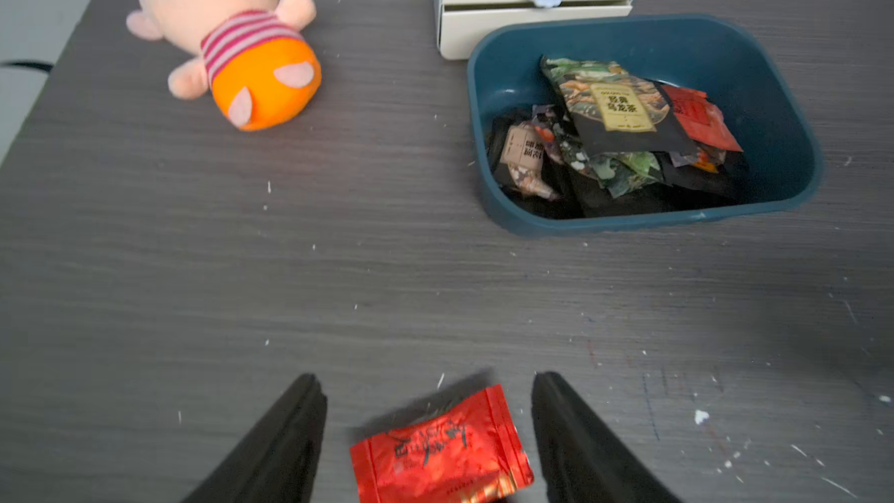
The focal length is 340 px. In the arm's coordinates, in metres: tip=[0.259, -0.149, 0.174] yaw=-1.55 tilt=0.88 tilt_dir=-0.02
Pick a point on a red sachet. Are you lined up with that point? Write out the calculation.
Red sachet: pixel (441, 450)
Where the gripper would land if lowered straight down: (411, 375)
Error right in the image ~ 0.019 m
Error up in the image ~ -0.039 m
Image right, in the arm's axes = (cos(yaw), sin(yaw)) = (cos(-1.55), sin(-1.55)) = (0.021, -1.000)
Image up, in the arm's axes = (-sin(yaw), cos(yaw)) = (1.000, 0.021)
Move = error right * image right + error up * image up = 0.019 * (0.021, -1.000) + (-0.039) * (1.000, 0.021) = (-0.039, -0.020) m
Target = tip + move = (0.259, -0.149) + (-0.039, -0.020) = (0.220, -0.169) m
Length of the move = sqrt((-0.039)**2 + (-0.020)**2) = 0.044 m
Lined up (within 0.02 m)? 0.044 >= 0.02, so no
